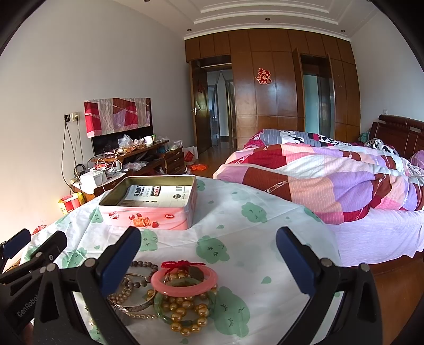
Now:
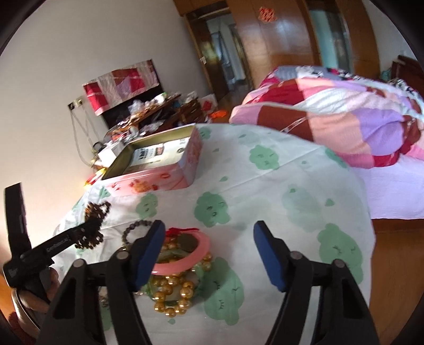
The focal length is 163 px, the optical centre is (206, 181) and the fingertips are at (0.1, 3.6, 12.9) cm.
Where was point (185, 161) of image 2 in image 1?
[189, 207]
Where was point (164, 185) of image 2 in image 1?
[165, 224]
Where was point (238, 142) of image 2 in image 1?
[231, 198]
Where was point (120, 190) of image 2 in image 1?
[117, 219]
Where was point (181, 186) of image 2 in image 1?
[181, 228]
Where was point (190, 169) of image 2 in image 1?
[191, 214]
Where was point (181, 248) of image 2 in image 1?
[193, 277]
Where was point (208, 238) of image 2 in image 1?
[214, 271]
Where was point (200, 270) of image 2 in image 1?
[212, 294]
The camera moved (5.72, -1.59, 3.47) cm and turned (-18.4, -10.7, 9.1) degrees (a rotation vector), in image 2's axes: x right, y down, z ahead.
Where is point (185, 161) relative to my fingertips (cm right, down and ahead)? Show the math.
Same point in image 1: (189, 207)
Lens distortion: small
Without the rotation = (189, 207) rotated by (18.4, 10.7, -9.1) degrees = (220, 154)
Parallax in x = 220 − 185 = 35 px
Pixels from centre = 220 − 206 = 14 px
Depth = (focal length × move right − pixels from centre × move ahead) / parallax = (163 × 5.72 − 14 × 3.47) / 35 = (932.36 − 48.58) / 35 = 883.78 / 35 = 25.3 cm
Right of the camera ≈ -3.4 cm
Down from the camera ≈ -3.1 cm
Offset = (right, down, depth) − fingertips = (-3.4, -3.1, 25.3) − (0.1, 3.6, 12.9) = (-3.5, -6.7, 12.4) cm
Between the fingers? no
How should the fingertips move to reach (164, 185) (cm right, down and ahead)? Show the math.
Same point in image 1: (165, 224)
Lens distortion: small
Without the rotation = (165, 224) rotated by (18.4, 10.7, -9.1) degrees = (200, 174)
Parallax in x = 200 − 164 = 36 px
Pixels from centre = 200 − 206 = -6 px
Depth = (focal length × move right − pixels from centre × move ahead) / parallax = (163 × 5.72 − (-6) × 3.47) / 36 = (932.36 − (-20.82)) / 36 = 953.18 / 36 = 26.5 cm
Right of the camera ≈ -7.0 cm
Down from the camera ≈ 0.7 cm
Offset = (right, down, depth) − fingertips = (-7.0, 0.7, 26.5) − (0.1, 3.6, 12.9) = (-7.1, -2.9, 13.6) cm
Between the fingers? no
